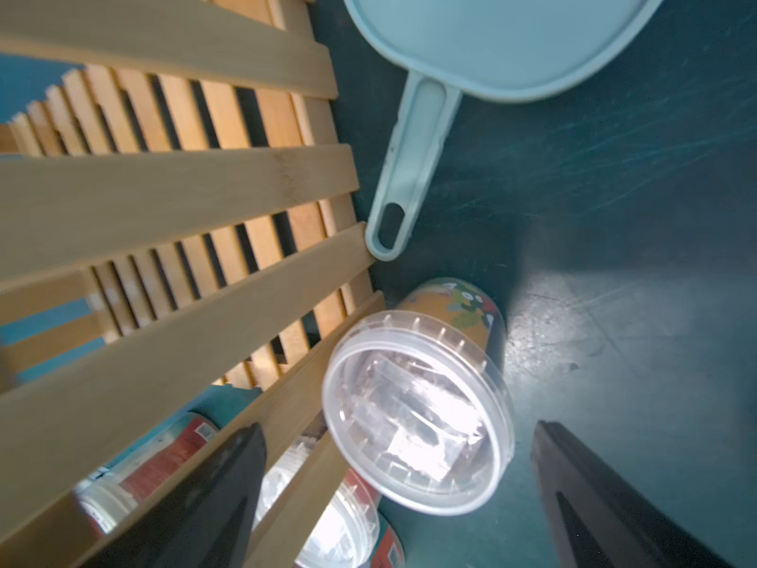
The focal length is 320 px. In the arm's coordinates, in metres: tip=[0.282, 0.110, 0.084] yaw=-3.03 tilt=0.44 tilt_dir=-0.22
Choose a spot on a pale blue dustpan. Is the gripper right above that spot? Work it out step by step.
Pale blue dustpan: at (495, 44)
Where the gripper would land: (458, 326)
Gap right in the picture: about 0.008 m
Gap up in the picture: about 0.113 m
Picture right, in the arm's axes = (cos(yaw), sin(yaw)) = (cos(-3.03), sin(-3.03)) = (-0.994, -0.111)
Picture up, in the arm's axes = (-sin(yaw), cos(yaw)) = (0.111, -0.994)
Move = gap right * picture right + gap up * picture up = 0.008 * (-0.994, -0.111) + 0.113 * (0.111, -0.994) = (0.005, -0.113) m
New position = tip + move = (0.282, 0.110) + (0.005, -0.113) = (0.287, -0.003) m
Length of the move = sqrt(0.005^2 + (-0.113)^2) = 0.113 m
Lined up (within 0.02 m)? 0.113 >= 0.02, so no
